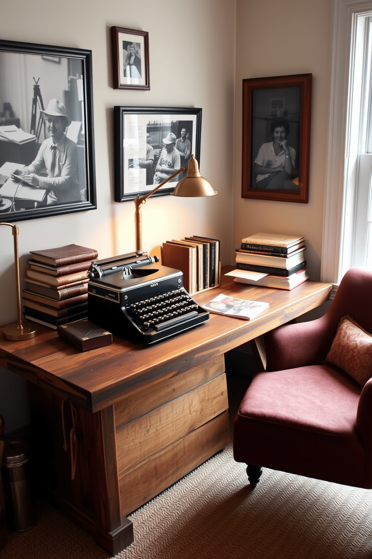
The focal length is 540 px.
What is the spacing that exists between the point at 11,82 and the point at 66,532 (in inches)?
70.4

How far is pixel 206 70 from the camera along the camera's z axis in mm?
2994

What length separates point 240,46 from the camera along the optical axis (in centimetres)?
311

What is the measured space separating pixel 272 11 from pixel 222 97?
0.52 meters

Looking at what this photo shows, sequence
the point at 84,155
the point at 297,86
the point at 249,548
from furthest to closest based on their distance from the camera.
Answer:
the point at 297,86 > the point at 84,155 > the point at 249,548

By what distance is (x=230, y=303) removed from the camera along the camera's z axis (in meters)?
2.60

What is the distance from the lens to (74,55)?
232cm

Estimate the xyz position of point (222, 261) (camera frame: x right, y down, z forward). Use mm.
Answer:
(230, -113, 3381)

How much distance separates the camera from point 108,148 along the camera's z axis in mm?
2561

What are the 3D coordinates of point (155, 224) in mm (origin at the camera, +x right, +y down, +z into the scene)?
(-161, -288, 2867)

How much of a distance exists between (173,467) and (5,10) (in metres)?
1.99

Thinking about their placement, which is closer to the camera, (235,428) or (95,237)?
(235,428)

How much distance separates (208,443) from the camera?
256 cm

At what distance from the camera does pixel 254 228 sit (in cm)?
328

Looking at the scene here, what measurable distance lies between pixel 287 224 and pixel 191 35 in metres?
1.15

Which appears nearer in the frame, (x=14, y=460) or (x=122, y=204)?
(x=14, y=460)

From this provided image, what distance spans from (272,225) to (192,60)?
40.2 inches

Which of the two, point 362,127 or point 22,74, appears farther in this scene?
point 362,127

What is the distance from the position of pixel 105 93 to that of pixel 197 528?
192 cm

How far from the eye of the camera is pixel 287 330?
2.56 m

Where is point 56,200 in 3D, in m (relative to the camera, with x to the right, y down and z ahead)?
(-0.57, -0.34, 2.38)

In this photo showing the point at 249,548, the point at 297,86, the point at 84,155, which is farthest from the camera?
the point at 297,86

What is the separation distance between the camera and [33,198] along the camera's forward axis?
2.29 meters
